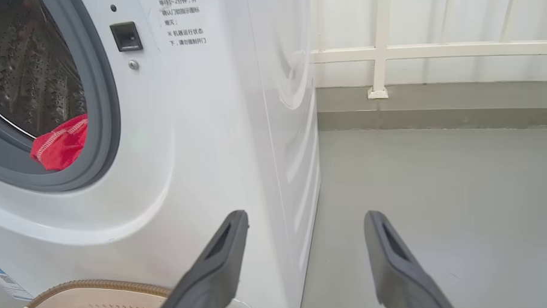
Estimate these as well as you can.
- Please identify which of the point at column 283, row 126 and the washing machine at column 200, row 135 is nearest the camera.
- The washing machine at column 200, row 135
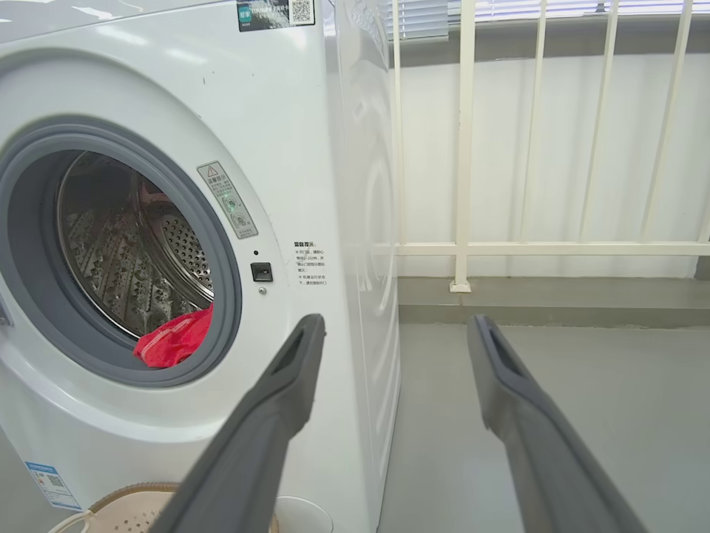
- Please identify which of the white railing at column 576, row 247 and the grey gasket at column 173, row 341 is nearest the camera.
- The grey gasket
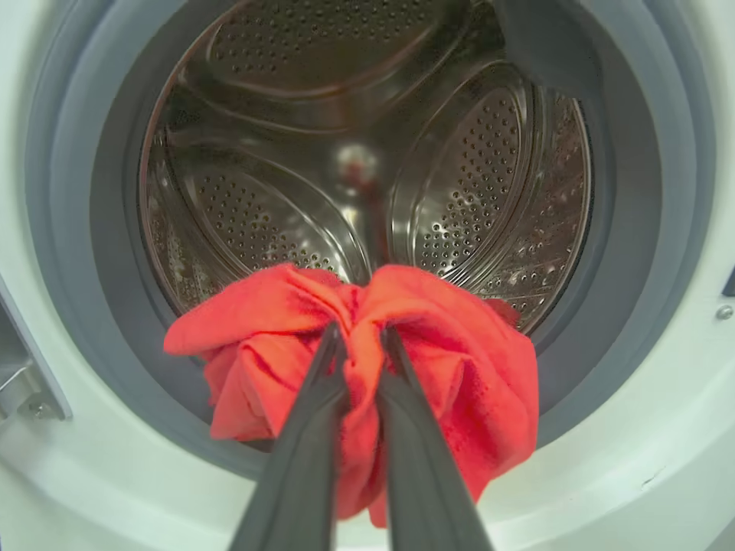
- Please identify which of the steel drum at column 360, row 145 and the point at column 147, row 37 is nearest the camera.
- The point at column 147, row 37
